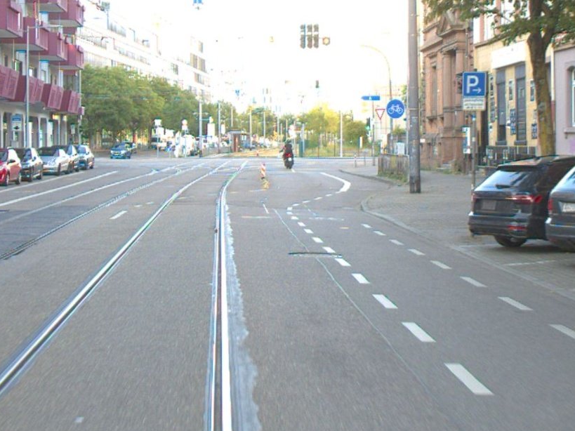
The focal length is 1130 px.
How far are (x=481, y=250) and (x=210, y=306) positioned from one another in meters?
8.01

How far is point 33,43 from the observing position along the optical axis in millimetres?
55635

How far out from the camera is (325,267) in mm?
14659

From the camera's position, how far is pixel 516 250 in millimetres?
17810

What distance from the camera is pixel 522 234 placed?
17.4m

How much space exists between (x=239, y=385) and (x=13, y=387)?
4.74 feet

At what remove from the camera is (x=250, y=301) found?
36.7 ft

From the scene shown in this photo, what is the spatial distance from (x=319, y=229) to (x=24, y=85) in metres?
36.7

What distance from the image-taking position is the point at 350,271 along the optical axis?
46.9 feet

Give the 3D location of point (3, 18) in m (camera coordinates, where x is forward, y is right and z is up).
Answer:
(48.26, -12.28, 8.08)

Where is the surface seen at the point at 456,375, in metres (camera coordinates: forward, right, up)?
(7.79, 1.15, -1.03)

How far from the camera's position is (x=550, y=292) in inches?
506

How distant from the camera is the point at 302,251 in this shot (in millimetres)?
17107

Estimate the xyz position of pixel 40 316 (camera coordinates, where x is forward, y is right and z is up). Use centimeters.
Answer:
(1009, -219, -85)

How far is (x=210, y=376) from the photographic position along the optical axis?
297 inches
